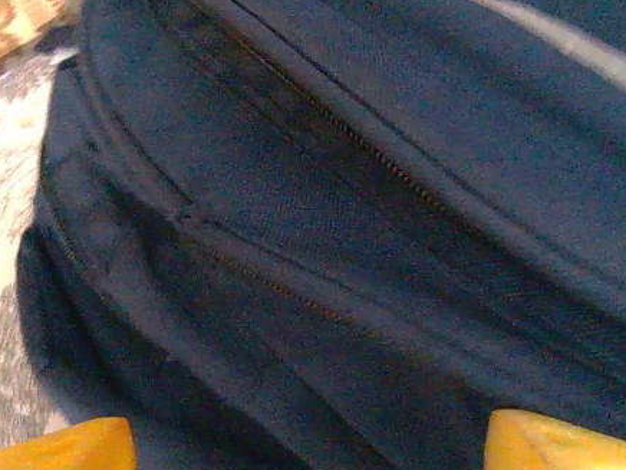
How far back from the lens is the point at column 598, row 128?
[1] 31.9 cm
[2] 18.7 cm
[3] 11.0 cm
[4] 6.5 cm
3
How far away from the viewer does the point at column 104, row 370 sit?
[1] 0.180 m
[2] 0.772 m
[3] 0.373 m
1
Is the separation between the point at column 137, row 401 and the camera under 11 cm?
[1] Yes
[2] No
2
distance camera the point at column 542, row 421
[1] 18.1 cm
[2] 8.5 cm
2
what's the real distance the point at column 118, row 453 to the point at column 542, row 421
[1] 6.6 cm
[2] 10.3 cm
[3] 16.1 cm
1
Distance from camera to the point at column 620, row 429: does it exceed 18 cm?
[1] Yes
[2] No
2
